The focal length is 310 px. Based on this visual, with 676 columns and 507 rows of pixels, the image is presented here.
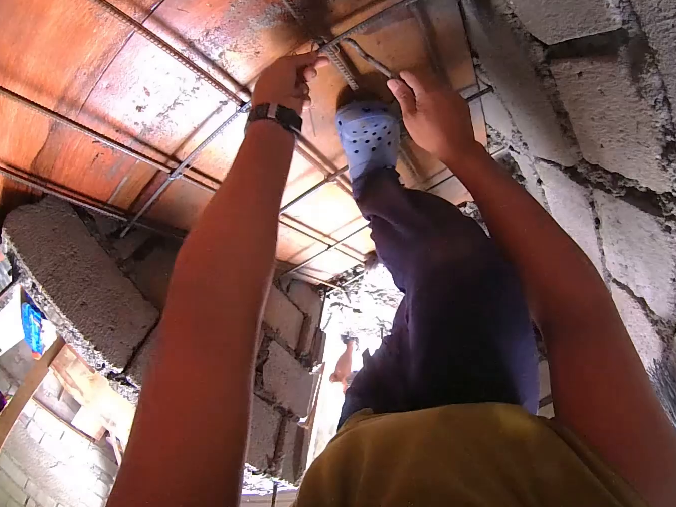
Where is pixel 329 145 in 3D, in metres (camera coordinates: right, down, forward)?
(-0.021, -0.234, 0.643)

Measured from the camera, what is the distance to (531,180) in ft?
2.113

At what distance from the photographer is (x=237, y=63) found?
0.405 m

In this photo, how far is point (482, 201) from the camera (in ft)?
1.065

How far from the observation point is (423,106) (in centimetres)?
34.5

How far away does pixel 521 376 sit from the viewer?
0.920 ft

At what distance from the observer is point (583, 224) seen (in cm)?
46.3

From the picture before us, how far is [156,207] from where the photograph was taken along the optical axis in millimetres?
615

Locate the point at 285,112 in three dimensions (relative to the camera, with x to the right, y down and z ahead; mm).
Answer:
(-64, -160, 326)

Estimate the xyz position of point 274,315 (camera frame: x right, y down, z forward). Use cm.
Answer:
(-19.9, 18.9, 93.2)

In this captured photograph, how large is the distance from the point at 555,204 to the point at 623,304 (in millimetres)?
276

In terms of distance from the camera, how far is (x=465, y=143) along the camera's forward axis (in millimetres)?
347

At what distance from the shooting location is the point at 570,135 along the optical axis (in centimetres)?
35.2

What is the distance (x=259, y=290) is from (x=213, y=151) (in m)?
0.393

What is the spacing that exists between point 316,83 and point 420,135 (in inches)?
9.84
